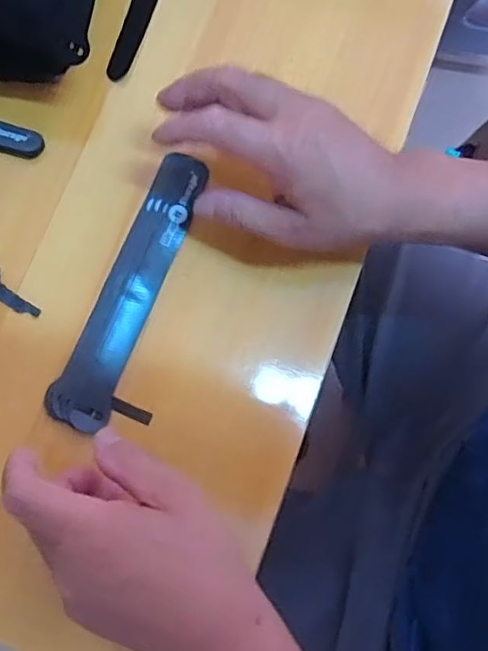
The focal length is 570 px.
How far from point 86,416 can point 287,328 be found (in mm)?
592

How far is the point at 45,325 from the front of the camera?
0.379m

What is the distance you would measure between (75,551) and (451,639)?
0.824 ft

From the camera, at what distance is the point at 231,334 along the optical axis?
90.8 cm

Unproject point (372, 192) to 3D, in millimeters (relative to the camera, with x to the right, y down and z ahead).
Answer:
(69, -76, 338)

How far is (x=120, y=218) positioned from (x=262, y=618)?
261 millimetres

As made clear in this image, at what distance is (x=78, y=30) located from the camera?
35.7 cm

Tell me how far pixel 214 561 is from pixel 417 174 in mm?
241

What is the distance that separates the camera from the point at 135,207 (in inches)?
15.51

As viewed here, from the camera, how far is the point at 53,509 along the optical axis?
0.889 feet

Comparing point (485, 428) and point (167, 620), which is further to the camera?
point (485, 428)

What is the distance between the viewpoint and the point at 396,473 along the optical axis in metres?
0.517

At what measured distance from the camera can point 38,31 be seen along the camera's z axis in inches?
13.38

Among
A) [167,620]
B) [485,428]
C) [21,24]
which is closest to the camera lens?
[167,620]

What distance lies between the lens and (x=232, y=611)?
270mm

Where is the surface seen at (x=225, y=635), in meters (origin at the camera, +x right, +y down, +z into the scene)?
(-0.011, 0.138, 0.263)

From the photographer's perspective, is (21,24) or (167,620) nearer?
(167,620)

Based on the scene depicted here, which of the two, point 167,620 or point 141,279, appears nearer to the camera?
point 167,620

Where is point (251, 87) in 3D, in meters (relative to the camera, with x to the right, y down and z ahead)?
(0.002, -0.136, 0.328)

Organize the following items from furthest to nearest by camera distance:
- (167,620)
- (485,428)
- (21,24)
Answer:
1. (485,428)
2. (21,24)
3. (167,620)

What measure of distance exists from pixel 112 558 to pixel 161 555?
23 millimetres

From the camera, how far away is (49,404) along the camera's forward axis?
1.173ft

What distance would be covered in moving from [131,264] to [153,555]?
19.8 cm
